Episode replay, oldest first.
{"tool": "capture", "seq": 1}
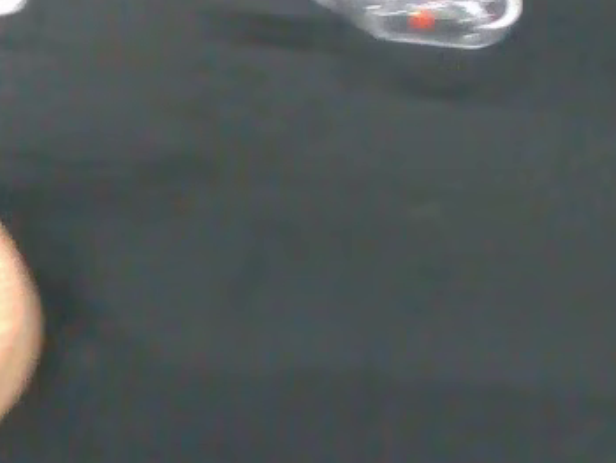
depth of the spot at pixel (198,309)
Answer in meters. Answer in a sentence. I'd estimate 0.342 m.
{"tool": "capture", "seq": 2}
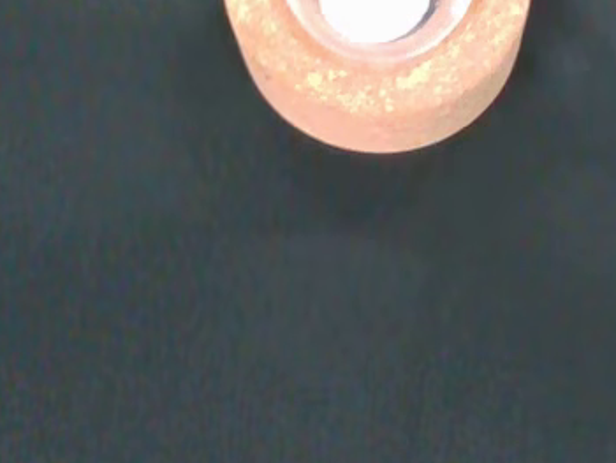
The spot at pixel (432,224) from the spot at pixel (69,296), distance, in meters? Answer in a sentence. They're about 0.096 m apart.
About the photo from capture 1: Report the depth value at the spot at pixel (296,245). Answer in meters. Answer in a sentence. I'd estimate 0.353 m.
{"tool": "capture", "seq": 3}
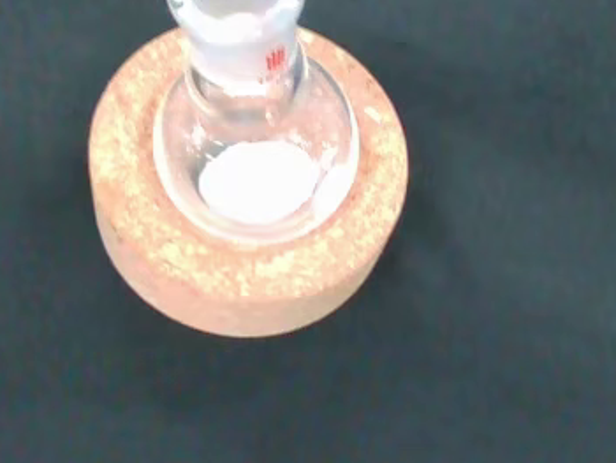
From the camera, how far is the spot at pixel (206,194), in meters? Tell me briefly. 0.258 m or so.
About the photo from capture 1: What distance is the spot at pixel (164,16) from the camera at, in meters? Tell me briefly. Roughly 0.386 m from the viewpoint.
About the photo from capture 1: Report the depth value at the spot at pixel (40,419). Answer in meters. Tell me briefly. 0.325 m, roughly.
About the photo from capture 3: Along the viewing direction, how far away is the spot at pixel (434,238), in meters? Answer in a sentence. I'd say 0.301 m.
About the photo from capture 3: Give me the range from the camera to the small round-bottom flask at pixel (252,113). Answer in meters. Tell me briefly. Maybe 0.247 m.
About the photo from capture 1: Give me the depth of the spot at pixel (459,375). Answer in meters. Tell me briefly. About 0.339 m from the camera.
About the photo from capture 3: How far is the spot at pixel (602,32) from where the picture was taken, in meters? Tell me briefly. Roughly 0.336 m from the viewpoint.
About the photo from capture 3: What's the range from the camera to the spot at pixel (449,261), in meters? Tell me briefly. Depth: 0.299 m.
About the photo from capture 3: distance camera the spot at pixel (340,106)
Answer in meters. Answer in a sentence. That's 0.268 m.
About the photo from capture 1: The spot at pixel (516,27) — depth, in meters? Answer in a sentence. It's about 0.397 m away.
